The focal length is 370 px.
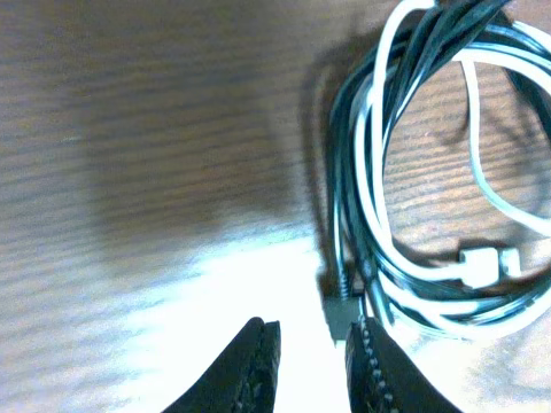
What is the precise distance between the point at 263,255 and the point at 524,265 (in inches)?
4.51

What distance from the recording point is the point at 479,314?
144 millimetres

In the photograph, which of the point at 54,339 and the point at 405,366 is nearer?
the point at 405,366

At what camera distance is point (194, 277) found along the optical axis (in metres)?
0.130

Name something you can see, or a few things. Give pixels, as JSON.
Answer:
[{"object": "white cable", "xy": [483, 267]}]

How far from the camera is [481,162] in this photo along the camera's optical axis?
13.9cm

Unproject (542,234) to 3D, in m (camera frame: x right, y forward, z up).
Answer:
(0.116, 0.150, -0.012)

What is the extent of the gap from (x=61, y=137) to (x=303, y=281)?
0.295ft

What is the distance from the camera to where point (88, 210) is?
121mm

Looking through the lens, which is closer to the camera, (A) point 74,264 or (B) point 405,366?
(B) point 405,366

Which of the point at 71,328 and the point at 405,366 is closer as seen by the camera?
the point at 405,366

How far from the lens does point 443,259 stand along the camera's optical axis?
14.5 cm

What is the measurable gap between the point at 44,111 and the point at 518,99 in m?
0.164

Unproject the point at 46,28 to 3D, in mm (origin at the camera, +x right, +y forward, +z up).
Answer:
(-63, 110, 50)

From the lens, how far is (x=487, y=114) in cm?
13.6

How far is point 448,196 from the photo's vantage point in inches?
5.50

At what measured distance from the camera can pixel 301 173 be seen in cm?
12.9

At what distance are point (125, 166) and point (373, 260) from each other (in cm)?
8.8
